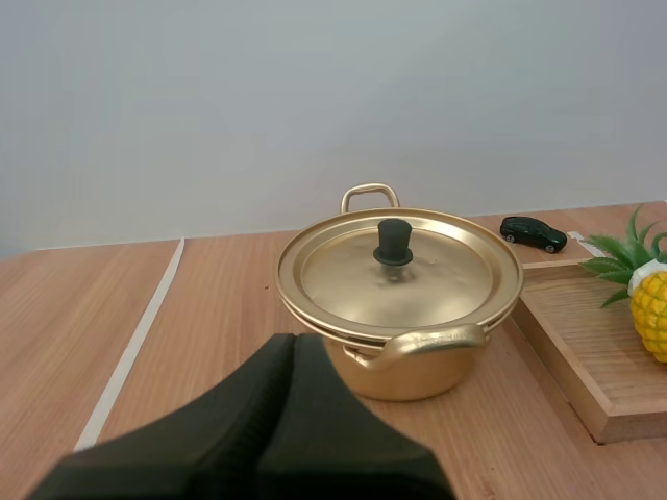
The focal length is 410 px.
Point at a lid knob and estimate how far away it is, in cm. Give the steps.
Location: (392, 252)
Edge pixels: (392, 219), (392, 265)
Apparent size = 265 - 219 = 46 px
Actual size ~ 3.2 cm
Depth = focal length * actual size / apparent size = 410 * 3.2 / 46 = 28.5 cm
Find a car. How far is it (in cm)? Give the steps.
Location: (532, 231)
Edge pixels: (530, 244), (537, 220)
Apparent size = sqrt((537 - 530)**2 + (244 - 220)**2) = 25 px
Actual size ~ 2.7 cm
Depth = focal length * actual size / apparent size = 410 * 2.7 / 25 = 44.3 cm
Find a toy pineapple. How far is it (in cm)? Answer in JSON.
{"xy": [636, 266], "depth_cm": 31.1}
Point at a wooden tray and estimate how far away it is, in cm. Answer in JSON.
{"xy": [589, 346], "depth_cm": 29.8}
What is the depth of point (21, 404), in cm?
28.6
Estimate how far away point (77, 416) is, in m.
0.275
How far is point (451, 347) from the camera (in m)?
0.193
